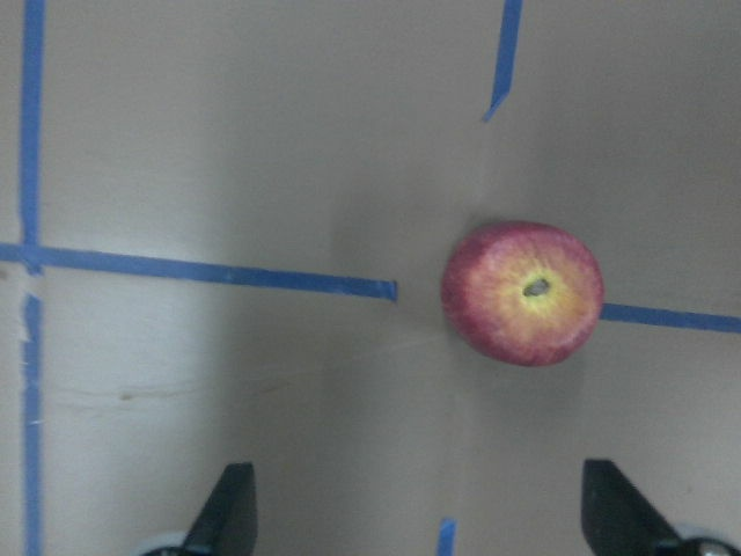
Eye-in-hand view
Relative to the gripper, where exactly is the red apple: left/right, above/below, ahead/behind (cm)? Answer in JSON. Positive means right and up and forward. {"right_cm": 5.5, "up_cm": 4.3, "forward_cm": 9.0}
